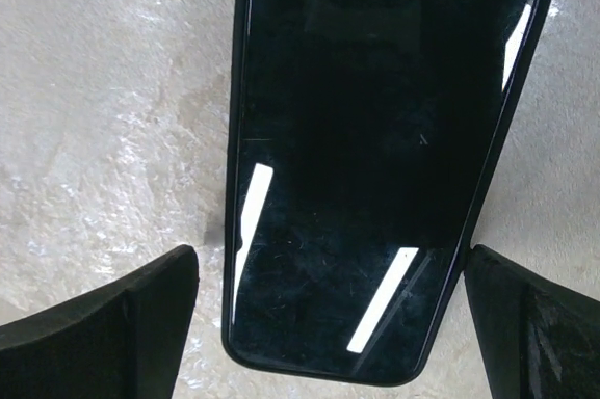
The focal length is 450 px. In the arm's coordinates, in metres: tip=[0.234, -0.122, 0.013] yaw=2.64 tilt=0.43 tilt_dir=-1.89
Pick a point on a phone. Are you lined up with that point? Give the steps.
Phone: pixel (387, 36)
Where the gripper would land: (331, 253)
Offset right in the picture ≈ 0.015 m
Offset up in the picture ≈ 0.068 m
Picture right, in the arm's axes = (cos(yaw), sin(yaw)) = (cos(2.64), sin(2.64)) = (-0.877, 0.481)
Picture up, in the arm's axes = (-sin(yaw), cos(yaw)) = (-0.481, -0.877)
Move = offset right · picture right + offset up · picture up = 0.015 · (-0.877, 0.481) + 0.068 · (-0.481, -0.877) = (-0.046, -0.052) m
Target = tip + move = (0.234, -0.122) + (-0.046, -0.052) = (0.188, -0.174) m
Length of the move = √((-0.046)² + (-0.052)²) = 0.069 m
Lined up (within 0.02 m)? 0.069 ≥ 0.02, so no
